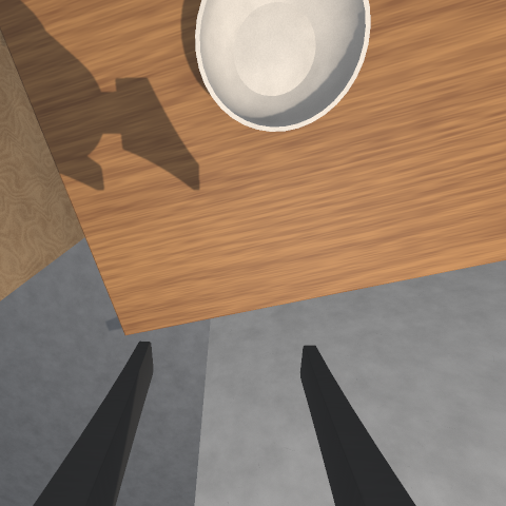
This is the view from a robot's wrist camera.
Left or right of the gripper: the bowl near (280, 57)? right
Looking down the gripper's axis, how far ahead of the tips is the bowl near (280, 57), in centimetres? 16
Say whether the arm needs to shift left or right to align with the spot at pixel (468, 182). right
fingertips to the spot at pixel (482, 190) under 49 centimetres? Yes.
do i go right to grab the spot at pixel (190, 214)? No.
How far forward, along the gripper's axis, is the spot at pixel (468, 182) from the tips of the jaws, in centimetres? 16
